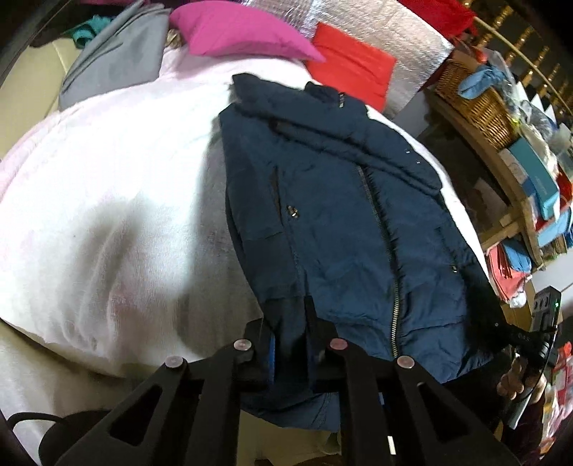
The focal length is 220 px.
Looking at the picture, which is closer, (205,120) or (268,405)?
(268,405)

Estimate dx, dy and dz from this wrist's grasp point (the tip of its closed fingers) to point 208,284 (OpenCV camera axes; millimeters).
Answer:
(-68, 0, 55)

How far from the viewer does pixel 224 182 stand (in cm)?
24.5

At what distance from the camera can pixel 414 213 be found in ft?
1.136

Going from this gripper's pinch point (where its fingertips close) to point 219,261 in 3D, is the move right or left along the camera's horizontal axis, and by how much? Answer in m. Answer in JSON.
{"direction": "left", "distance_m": 0.061}

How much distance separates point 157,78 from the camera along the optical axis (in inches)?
13.88

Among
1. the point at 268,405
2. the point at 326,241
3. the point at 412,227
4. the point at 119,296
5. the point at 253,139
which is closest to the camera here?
the point at 268,405

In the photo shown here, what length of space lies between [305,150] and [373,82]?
751mm

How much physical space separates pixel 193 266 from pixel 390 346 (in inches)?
8.58

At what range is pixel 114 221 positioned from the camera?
0.566 feet

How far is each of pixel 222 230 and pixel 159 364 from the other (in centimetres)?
13.9

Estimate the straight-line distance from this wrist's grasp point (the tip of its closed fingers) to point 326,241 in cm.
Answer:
12.0

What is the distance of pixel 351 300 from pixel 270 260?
119 mm

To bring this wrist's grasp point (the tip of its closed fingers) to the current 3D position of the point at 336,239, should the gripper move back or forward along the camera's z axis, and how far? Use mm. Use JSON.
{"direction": "forward", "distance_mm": 113}

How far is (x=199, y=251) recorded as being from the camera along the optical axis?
0.195 meters

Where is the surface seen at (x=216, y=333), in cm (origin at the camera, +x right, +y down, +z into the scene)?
(-5.8, 7.3, 16.8)

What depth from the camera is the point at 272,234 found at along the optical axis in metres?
0.134

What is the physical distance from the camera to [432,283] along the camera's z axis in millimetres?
273

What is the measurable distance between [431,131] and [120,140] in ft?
4.761

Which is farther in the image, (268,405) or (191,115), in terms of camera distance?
(191,115)

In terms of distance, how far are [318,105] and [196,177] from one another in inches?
9.92

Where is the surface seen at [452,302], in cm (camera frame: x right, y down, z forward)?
(26.2, 9.0, 26.6)

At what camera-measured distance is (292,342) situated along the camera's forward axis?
0.097 metres

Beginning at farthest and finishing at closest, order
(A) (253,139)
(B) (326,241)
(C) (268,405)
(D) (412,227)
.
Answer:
(D) (412,227) → (A) (253,139) → (B) (326,241) → (C) (268,405)

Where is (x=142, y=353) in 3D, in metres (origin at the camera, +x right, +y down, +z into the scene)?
(-0.117, 0.088, 0.136)

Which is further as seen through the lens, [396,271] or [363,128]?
[363,128]

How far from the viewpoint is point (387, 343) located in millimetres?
201
